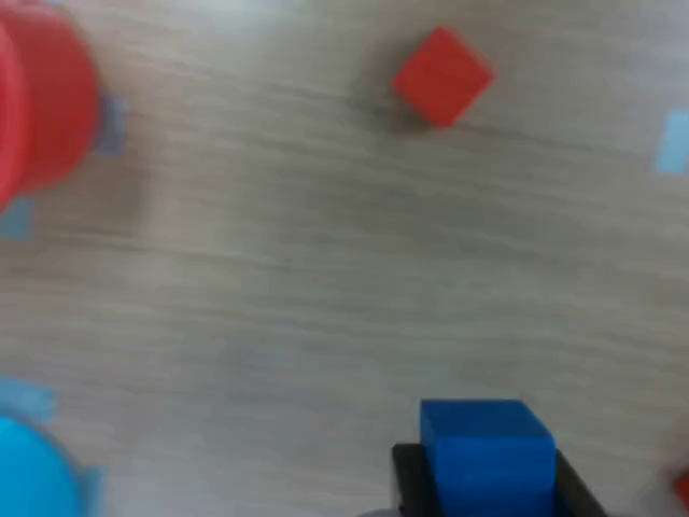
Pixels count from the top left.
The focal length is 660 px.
In this picture, how far from the camera is pixel (38, 58)? Roughly is fine.
20 centimetres
In this picture, how far from the camera is pixel (99, 324)? Roughly is fine.
28 centimetres
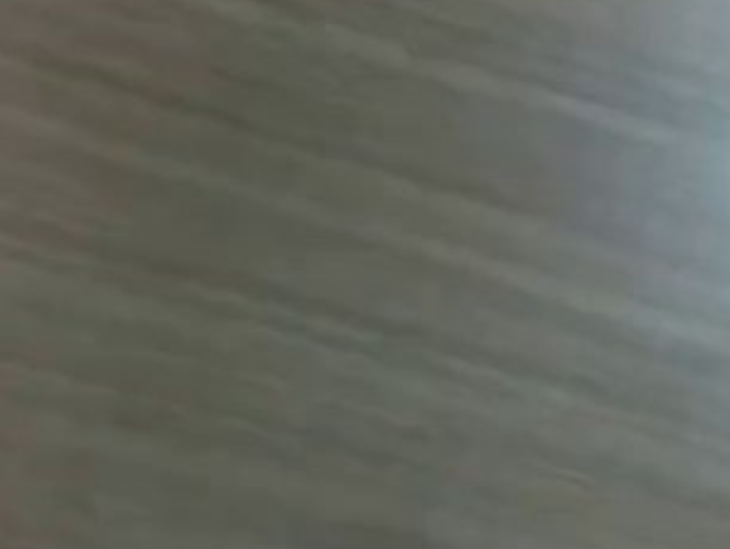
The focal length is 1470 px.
In this picture, how far from the camera is pixel (362, 432)? Roughly is fine.
22 centimetres
In this picture, how far from the camera is pixel (32, 535)? Roughly is fine.
21 centimetres
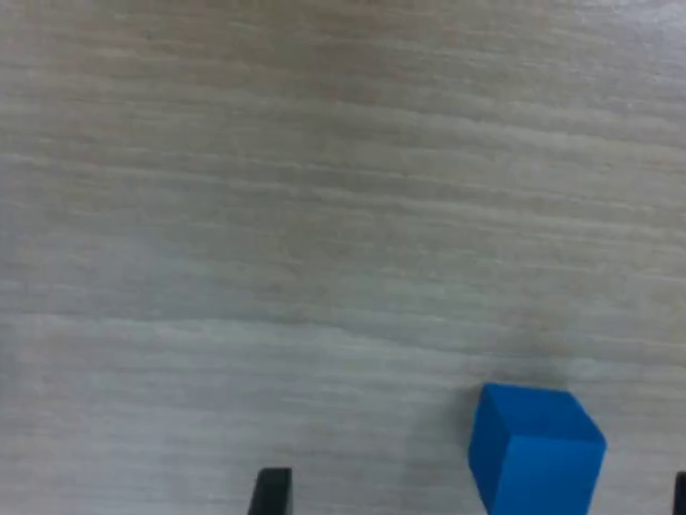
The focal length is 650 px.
In this picture, how far from the camera is pixel (59, 498)? Roughly is fine.
19 centimetres
In this picture, how far from the camera is pixel (45, 305)? Roughly is fine.
17 centimetres
